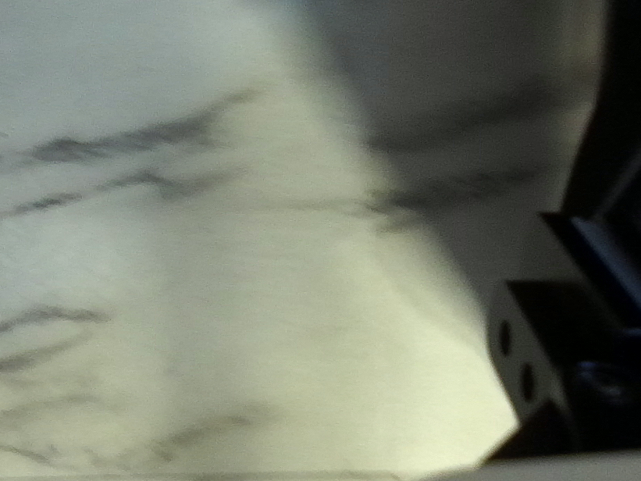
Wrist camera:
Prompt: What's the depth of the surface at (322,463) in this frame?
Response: 11.8 in.

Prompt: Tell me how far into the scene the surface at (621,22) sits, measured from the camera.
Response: 9.4 in.

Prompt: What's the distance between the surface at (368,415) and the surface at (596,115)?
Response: 4.7 in.

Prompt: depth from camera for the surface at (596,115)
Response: 9.4 in.

